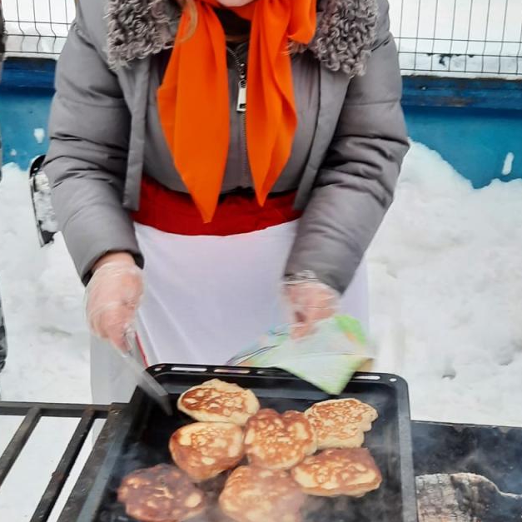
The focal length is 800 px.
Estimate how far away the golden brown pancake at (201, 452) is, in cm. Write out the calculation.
Edge pixels: (169, 451), (244, 451)
True size ≈ 14.5 cm
Size in the image = 244 - 169 = 75 px
Distance from the camera = focal length · true size / size in the image = 800 · 14.5 / 75 = 154.7 cm
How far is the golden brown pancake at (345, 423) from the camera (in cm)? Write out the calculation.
Edge pixels: (304, 415), (377, 415)
True size ≈ 14.7 cm
Size in the image = 377 - 304 = 73 px
Distance from the camera = focal length · true size / size in the image = 800 · 14.7 / 73 = 161.1 cm
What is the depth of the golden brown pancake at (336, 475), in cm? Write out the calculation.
Edge pixels: (291, 472), (380, 472)
True size ≈ 16.7 cm
Size in the image = 380 - 291 = 89 px
Distance from the camera = focal length · true size / size in the image = 800 · 16.7 / 89 = 150.1 cm
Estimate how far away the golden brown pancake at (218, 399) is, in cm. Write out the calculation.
Edge pixels: (177, 400), (260, 408)
True size ≈ 17.0 cm
Size in the image = √((260 - 177)² + (408 - 400)²) = 83 px
Distance from the camera = focal length · true size / size in the image = 800 · 17.0 / 83 = 163.9 cm
